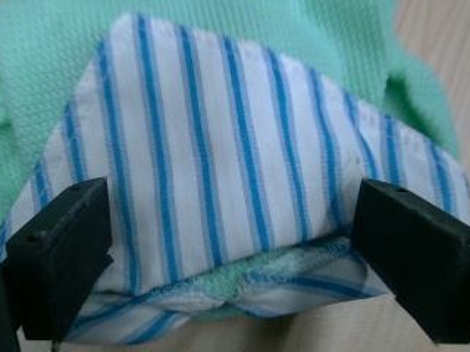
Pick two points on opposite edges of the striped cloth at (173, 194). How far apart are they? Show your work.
Physical span ≈ 10.2 cm
Endpoints: (54, 130), (364, 297)
Span in pixels = sqrt((364 - 54)^2 + (297 - 130)^2) = 352 px
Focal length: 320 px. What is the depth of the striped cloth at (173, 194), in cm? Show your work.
Distance from the camera = focal length * physical span / span in pixels = 320 * 10.2 / 352 = 9.3 cm
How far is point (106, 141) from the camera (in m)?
0.093
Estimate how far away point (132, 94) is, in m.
0.093
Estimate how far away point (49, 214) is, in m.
0.070
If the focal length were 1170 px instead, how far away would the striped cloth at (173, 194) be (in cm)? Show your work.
Distance from the camera = focal length * physical span / span in pixels = 1170 * 10.2 / 352 = 33.9 cm
